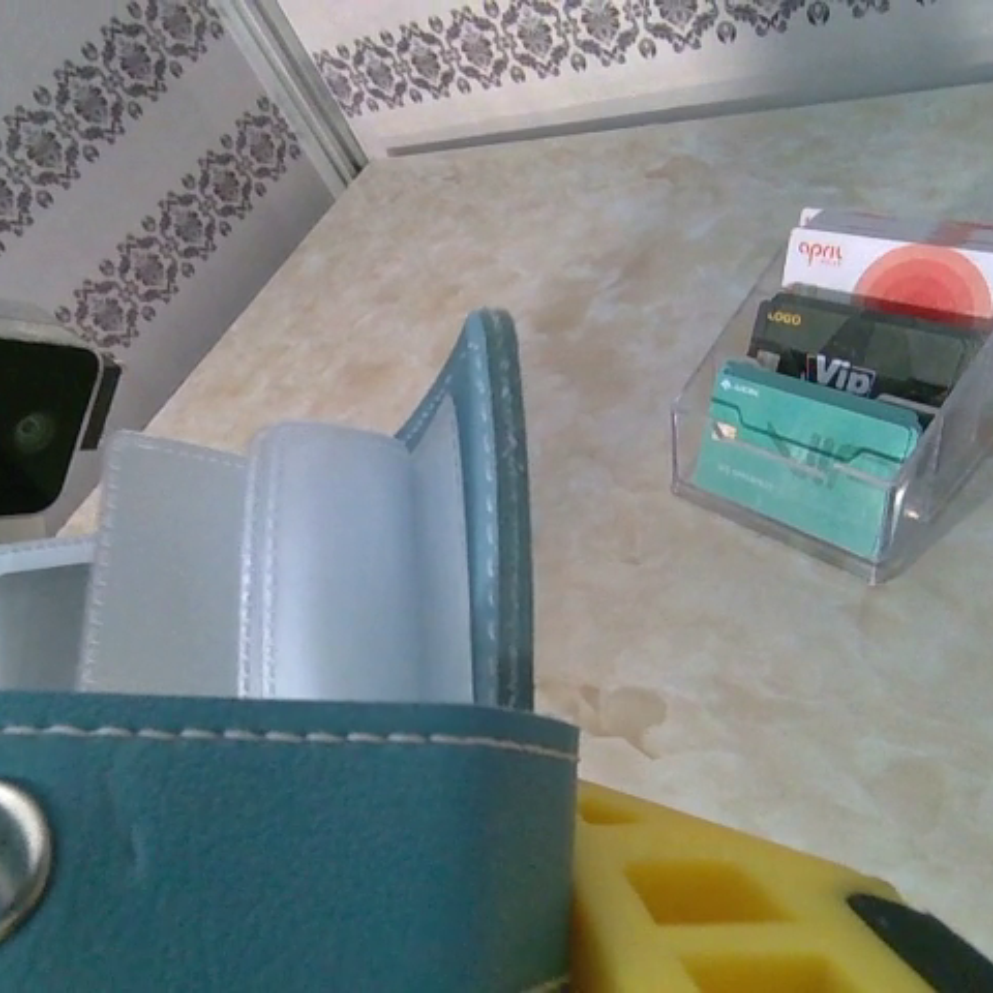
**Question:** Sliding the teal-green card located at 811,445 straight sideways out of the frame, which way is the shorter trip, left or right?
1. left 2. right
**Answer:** 2

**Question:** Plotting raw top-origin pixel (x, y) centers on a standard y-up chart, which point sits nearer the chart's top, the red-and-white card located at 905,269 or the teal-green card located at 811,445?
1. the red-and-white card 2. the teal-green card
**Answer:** 2

